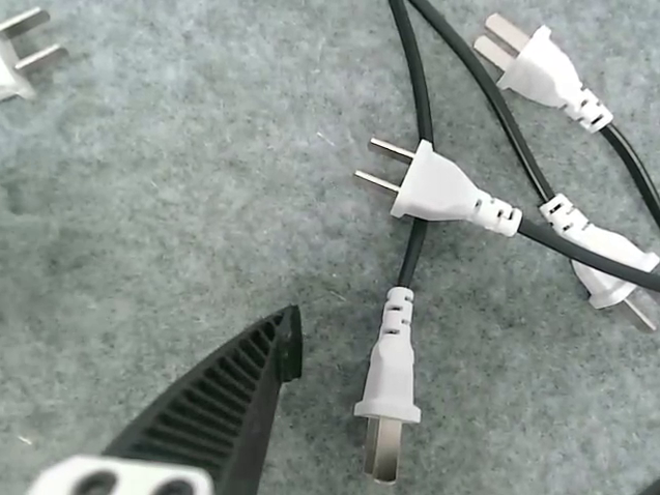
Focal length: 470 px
From where this photo was taken, how far away is the point at (296, 117), in m? Just the number.
0.164
the depth at the point at (640, 370), in m? Just the number.
0.159
How far away from the viewer does the point at (447, 448) sit, in m? Just the number.
0.144
closer to camera: the point at (457, 141) or the point at (562, 464)?
point at (562, 464)
Check whether the distance from the camera to the point at (165, 269) is below 0.11m.
nope
